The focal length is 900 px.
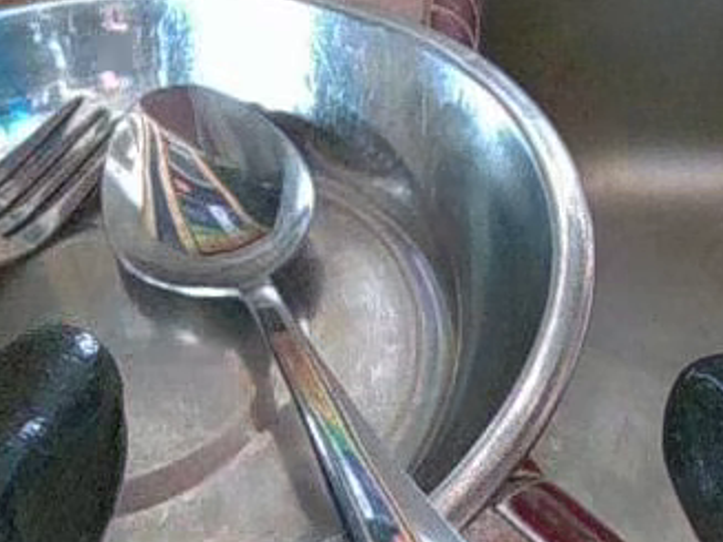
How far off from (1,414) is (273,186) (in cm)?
9.4

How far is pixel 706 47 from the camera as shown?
39.0cm

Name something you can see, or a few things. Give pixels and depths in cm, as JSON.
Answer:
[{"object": "spoon", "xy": [299, 401], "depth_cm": 11.3}, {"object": "steel bowl", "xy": [522, 266], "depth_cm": 14.5}]

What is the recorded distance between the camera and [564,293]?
0.131 metres

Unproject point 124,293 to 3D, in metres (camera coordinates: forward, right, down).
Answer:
(0.167, -0.044, 0.004)

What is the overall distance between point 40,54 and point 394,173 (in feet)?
0.258

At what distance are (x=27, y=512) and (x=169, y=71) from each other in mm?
136

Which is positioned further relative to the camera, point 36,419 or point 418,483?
point 418,483

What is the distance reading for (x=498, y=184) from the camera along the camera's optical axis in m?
0.157

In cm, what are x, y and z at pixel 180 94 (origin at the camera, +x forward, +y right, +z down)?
(17.6, -3.5, -3.4)

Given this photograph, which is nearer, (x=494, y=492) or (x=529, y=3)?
(x=494, y=492)

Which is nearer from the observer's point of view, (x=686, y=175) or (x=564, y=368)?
(x=564, y=368)

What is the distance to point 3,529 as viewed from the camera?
0.068 m

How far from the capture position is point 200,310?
0.163m

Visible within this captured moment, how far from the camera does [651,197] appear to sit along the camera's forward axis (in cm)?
42.1

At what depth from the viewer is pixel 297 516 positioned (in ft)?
0.418

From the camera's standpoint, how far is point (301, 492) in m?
0.132

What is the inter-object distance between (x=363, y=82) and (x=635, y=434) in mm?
217
